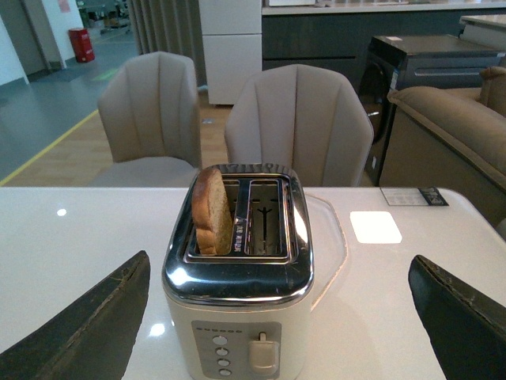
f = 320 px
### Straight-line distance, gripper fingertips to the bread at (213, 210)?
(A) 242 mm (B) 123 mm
(A)

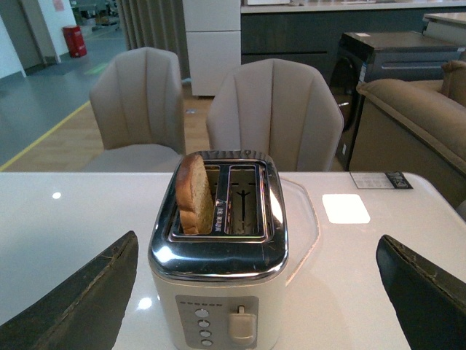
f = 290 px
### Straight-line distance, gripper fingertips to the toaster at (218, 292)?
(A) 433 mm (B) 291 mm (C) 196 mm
(C)

